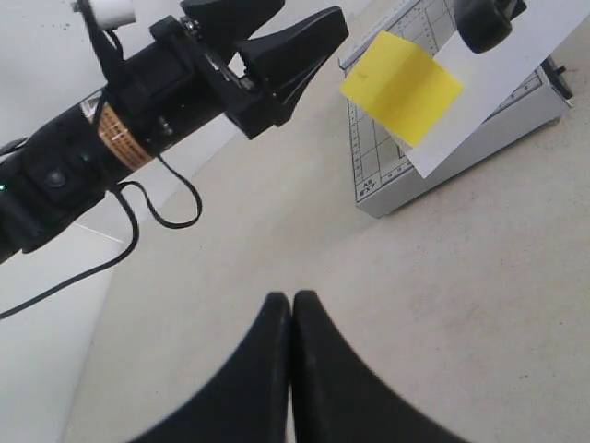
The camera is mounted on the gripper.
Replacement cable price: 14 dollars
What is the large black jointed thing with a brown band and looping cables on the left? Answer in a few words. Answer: A robot arm
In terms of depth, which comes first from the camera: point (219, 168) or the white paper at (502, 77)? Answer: the white paper at (502, 77)
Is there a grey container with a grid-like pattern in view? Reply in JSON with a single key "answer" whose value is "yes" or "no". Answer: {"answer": "yes"}
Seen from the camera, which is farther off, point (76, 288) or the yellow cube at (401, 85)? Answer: point (76, 288)
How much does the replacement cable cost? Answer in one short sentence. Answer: The replacement cable costs 14 dollars.
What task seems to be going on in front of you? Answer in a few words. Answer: Handling objects by a container
